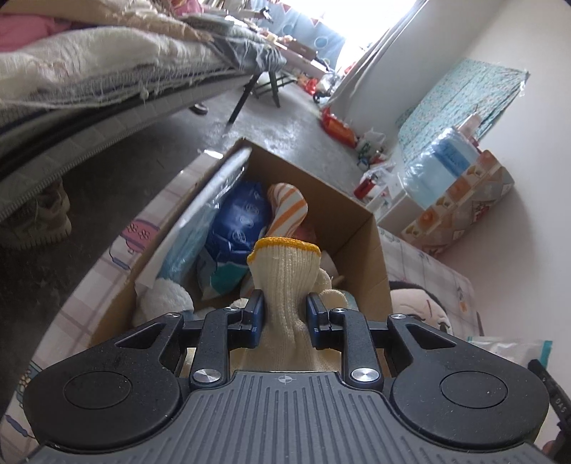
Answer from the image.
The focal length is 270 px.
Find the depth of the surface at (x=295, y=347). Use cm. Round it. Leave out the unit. 11
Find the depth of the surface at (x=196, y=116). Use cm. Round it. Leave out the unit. 129
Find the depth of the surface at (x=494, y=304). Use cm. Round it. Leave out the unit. 68
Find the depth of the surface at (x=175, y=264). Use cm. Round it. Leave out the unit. 19
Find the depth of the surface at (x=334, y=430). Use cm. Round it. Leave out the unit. 4
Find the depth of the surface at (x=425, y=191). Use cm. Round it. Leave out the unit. 110
